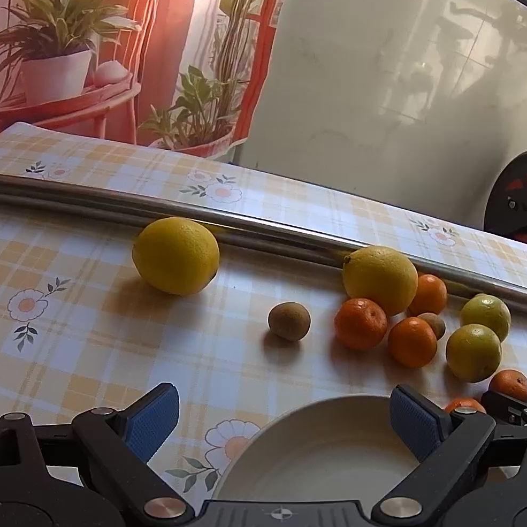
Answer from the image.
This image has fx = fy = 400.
Would a sleeve tailored to the small brown fruit at pixel 288,321 be too loose on the lemon at pixel 175,253? no
With the lemon at pixel 175,253 in the right hand and the small brown fruit at pixel 288,321 in the left, each pinched across its width, which hand has the larger gap between its fingers, left arm or right arm? right arm
If a person has spotted the small brown fruit at pixel 288,321, is looking leftward in the picture the right advice for finding the long steel tube at pixel 89,203? yes
Which half, top or bottom, does the long steel tube at pixel 89,203 occupy after the frame is given a three-quarter turn anticlockwise? top
After a left-right flip of the image, is the small brown fruit at pixel 288,321 to the right or left of the lemon at pixel 175,253? left
